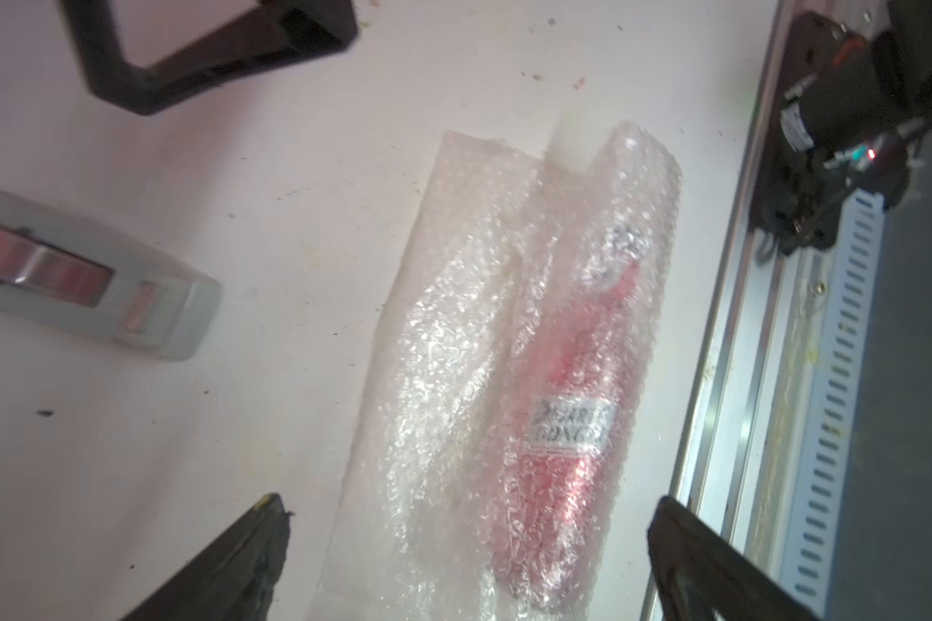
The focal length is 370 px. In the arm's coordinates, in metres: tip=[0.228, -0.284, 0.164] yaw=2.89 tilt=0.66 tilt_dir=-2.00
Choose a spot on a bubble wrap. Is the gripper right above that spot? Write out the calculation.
Bubble wrap: at (516, 332)
Going straight down, the gripper lands at: (430, 433)
Error right in the picture ~ 0.055 m
Error up in the picture ~ 0.062 m
Picture right, in the arm's axes = (cos(yaw), sin(yaw)) = (cos(2.89), sin(2.89)) = (-0.969, 0.249)
Picture up, in the arm's axes = (-sin(yaw), cos(yaw)) = (-0.249, -0.969)
Move = error right * picture right + error up * picture up = 0.055 * (-0.969, 0.249) + 0.062 * (-0.249, -0.969) = (-0.069, -0.046) m
New position = tip + move = (0.228, -0.284) + (-0.069, -0.046) = (0.159, -0.330) m
Length of the move = sqrt((-0.069)**2 + (-0.046)**2) = 0.083 m
Lined up (within 0.02 m)? 0.083 >= 0.02, so no
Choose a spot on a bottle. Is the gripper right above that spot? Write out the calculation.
Bottle: at (566, 418)
Going straight down, the gripper lands at: (430, 433)
Error right in the picture ~ 0.071 m
Error up in the picture ~ 0.013 m
Picture right, in the arm's axes = (cos(yaw), sin(yaw)) = (cos(2.89), sin(2.89)) = (-0.969, 0.249)
Picture up, in the arm's axes = (-sin(yaw), cos(yaw)) = (-0.249, -0.969)
Move = error right * picture right + error up * picture up = 0.071 * (-0.969, 0.249) + 0.013 * (-0.249, -0.969) = (-0.072, 0.005) m
New position = tip + move = (0.228, -0.284) + (-0.072, 0.005) = (0.156, -0.279) m
Length of the move = sqrt((-0.072)**2 + 0.005**2) = 0.072 m
Lined up (within 0.02 m)? 0.072 >= 0.02, so no
